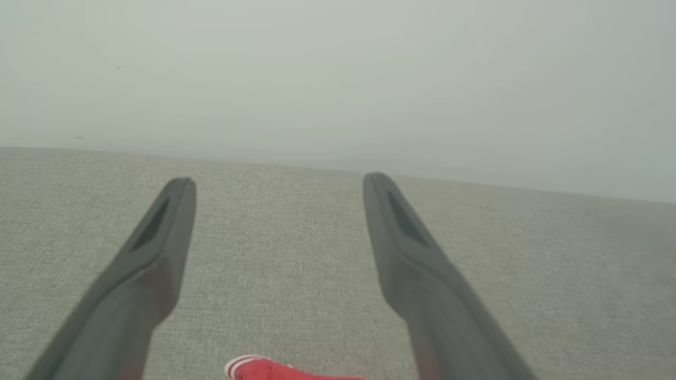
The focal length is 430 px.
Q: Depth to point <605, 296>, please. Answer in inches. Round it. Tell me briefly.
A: 14 in or so.
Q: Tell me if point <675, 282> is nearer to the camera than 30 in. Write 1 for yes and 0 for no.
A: 1
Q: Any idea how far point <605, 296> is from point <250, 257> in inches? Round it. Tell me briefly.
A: It's about 11 in.
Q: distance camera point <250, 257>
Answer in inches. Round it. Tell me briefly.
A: I'd estimate 13 in.
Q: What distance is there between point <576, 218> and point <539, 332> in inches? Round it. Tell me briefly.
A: roughly 8 in
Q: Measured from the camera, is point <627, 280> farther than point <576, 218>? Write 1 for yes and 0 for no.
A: 0
